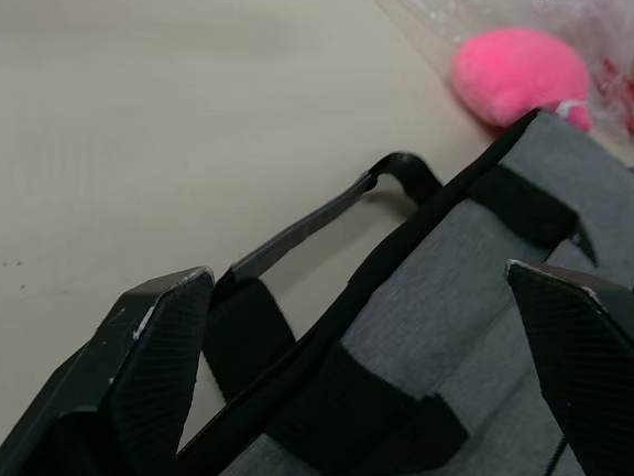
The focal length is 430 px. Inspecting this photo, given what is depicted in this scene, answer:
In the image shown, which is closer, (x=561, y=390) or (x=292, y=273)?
(x=561, y=390)

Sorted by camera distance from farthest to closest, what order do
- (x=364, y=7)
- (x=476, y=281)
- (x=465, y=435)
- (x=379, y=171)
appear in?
(x=364, y=7), (x=379, y=171), (x=476, y=281), (x=465, y=435)

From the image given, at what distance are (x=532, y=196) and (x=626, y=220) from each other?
5.4 centimetres

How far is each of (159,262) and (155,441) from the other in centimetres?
12.4

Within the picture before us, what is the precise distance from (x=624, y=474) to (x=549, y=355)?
0.079 feet

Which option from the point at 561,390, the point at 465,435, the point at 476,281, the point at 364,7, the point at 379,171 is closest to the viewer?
the point at 561,390

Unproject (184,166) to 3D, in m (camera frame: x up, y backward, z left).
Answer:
(0.035, -0.214, 0.065)

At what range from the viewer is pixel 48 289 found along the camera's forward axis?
0.164 m

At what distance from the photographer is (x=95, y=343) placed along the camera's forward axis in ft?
0.209

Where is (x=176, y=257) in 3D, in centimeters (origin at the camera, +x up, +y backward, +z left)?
(-0.8, -18.6, 6.0)

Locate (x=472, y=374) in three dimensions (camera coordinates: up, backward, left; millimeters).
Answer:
(-47, -149, -54)

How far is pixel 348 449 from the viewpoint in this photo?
123mm

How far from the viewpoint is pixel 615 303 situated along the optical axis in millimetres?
69

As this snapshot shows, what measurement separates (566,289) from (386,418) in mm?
74

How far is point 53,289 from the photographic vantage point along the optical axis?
16.4 cm

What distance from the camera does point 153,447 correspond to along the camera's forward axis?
0.067m

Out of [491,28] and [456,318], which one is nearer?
[456,318]

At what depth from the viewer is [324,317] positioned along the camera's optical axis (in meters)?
0.150

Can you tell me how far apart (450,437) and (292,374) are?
0.173 ft

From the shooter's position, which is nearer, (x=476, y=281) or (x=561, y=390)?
(x=561, y=390)

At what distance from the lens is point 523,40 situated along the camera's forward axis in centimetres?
31.2

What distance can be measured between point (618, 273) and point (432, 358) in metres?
0.115

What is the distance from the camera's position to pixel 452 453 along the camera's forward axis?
13.0cm
